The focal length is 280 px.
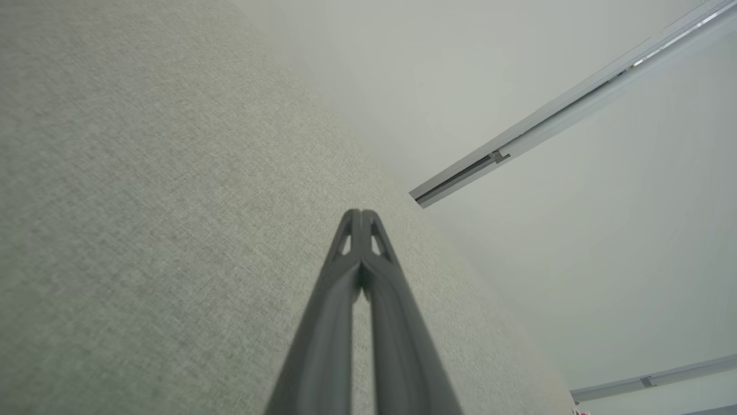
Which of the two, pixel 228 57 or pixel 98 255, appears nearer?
pixel 98 255

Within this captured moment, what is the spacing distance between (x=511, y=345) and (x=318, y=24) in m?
0.685

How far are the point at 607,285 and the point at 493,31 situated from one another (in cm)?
77.1

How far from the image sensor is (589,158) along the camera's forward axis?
646 millimetres

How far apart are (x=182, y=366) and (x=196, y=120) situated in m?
0.156

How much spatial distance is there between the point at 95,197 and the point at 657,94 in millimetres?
870

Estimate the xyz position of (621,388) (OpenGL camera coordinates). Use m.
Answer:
(0.928, -0.701, -0.976)

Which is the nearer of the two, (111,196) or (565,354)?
(111,196)

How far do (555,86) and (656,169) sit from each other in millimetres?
317

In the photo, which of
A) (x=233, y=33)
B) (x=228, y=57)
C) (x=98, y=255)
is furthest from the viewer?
(x=233, y=33)

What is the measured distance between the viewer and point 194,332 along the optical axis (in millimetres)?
130

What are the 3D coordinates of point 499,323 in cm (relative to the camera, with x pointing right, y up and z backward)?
(18.2, -17.5, -38.8)

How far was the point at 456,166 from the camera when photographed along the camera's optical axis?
0.714m

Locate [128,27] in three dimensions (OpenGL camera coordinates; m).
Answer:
(-0.178, 0.126, -0.200)

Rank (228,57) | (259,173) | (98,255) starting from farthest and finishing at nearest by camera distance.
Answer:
(228,57) → (259,173) → (98,255)

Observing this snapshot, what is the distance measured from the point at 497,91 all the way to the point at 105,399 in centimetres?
70.7

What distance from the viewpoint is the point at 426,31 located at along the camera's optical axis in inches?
22.60

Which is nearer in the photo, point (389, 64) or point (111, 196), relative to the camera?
point (111, 196)

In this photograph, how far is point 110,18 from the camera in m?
0.193

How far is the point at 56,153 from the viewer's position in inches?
4.97

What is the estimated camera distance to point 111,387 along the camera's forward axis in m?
0.102

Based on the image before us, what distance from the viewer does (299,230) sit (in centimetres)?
21.0

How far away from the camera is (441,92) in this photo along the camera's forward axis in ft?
2.067
